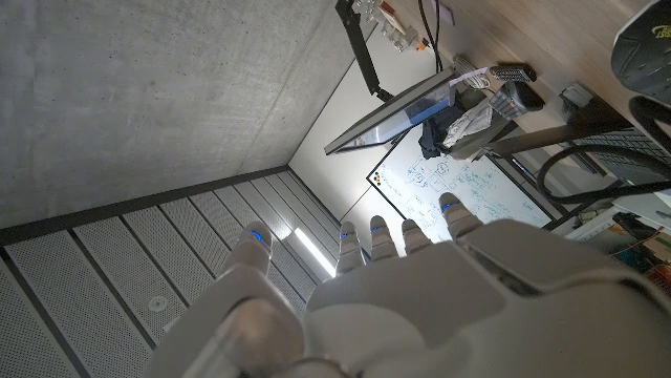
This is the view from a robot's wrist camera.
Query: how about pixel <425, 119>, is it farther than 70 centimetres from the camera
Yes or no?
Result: yes
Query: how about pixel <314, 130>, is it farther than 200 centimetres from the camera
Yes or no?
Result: yes
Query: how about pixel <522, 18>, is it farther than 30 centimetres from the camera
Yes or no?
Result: yes
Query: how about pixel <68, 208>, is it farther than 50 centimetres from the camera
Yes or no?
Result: yes
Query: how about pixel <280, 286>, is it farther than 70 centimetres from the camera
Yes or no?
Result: yes
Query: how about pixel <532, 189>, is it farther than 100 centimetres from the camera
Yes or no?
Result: yes
